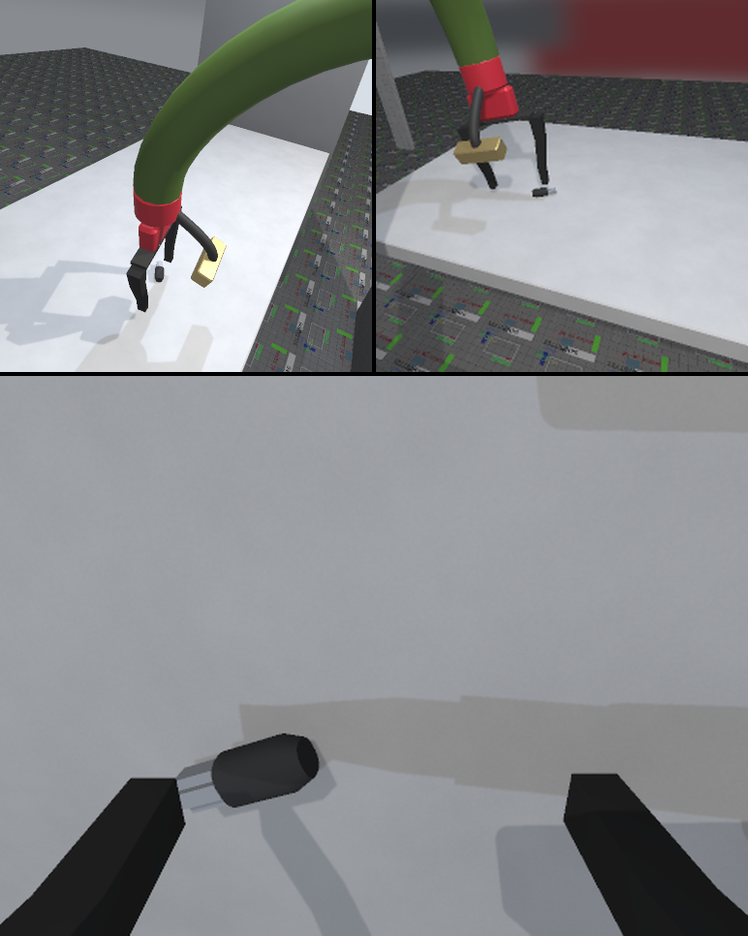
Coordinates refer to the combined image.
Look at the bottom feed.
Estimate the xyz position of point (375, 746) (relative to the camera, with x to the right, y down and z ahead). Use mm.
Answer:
(1, 25, 131)

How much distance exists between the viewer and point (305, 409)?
0.326 feet

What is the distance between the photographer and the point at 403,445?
99mm

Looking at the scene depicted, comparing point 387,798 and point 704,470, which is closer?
point 704,470

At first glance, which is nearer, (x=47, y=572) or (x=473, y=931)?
(x=47, y=572)

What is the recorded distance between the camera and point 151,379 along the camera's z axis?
103 millimetres

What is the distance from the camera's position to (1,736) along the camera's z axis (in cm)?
15.4

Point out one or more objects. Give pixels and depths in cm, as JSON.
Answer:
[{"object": "plug", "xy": [249, 773], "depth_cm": 12.4}]

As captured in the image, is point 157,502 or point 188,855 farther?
point 188,855

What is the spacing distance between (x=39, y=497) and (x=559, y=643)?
0.429ft

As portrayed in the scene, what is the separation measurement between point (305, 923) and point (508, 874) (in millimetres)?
74

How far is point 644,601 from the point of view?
10.3 centimetres

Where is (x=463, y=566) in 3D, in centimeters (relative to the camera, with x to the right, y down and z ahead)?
(2.0, -2.0, 10.7)

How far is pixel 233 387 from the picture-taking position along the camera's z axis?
10.0cm

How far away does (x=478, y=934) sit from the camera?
152 millimetres

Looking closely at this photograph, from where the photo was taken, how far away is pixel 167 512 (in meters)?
0.11

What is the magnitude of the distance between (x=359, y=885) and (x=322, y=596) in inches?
3.78
